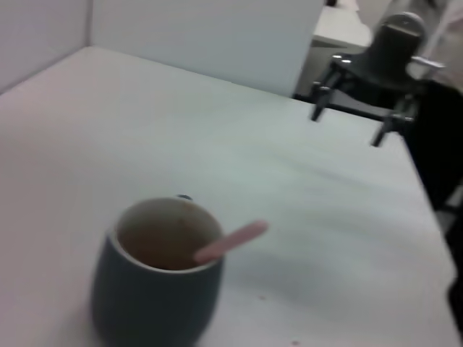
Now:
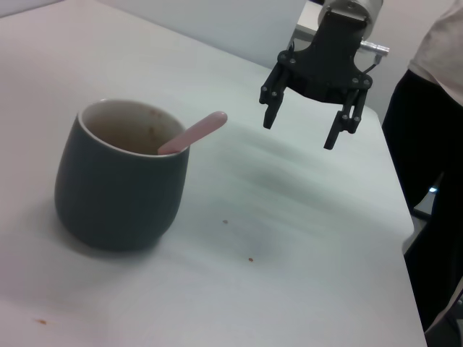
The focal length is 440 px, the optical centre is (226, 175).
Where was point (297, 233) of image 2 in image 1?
[339, 300]
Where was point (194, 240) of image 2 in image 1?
[236, 329]
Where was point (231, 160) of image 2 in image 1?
[258, 218]
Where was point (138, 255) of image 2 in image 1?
out of view
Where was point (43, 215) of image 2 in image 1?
[80, 325]
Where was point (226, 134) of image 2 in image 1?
[249, 186]
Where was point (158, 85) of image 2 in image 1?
[173, 137]
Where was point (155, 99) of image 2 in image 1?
[173, 155]
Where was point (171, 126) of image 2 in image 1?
[204, 219]
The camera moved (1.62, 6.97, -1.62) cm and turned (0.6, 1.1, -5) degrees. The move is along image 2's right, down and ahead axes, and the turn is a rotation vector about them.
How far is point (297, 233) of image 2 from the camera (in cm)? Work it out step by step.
In image 1: (339, 300)
Lens distortion: small
Without the rotation = (339, 300) rotated by (-0.6, -1.1, 5) degrees = (319, 313)
Disparity in y = 313 - 233 = 80 px
Pixels from centre = 313 - 175 = 138 px
Depth = (focal length * move down - pixels from centre * move ahead) / disparity = (440 * 6.97 - 138 * (-1.62)) / 80 = (3066.8 - (-223.56)) / 80 = 3290.36 / 80 = 41.1 cm
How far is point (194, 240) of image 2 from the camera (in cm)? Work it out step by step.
In image 1: (236, 329)
Lens distortion: small
Without the rotation = (236, 329) rotated by (-0.6, -1.1, 5) degrees = (214, 334)
Disparity in y = 334 - 240 = 94 px
Pixels from centre = 334 - 175 = 159 px
Depth = (focal length * move down - pixels from centre * move ahead) / disparity = (440 * 6.97 - 159 * (-1.62)) / 94 = (3066.8 - (-257.58)) / 94 = 3324.38 / 94 = 35.4 cm
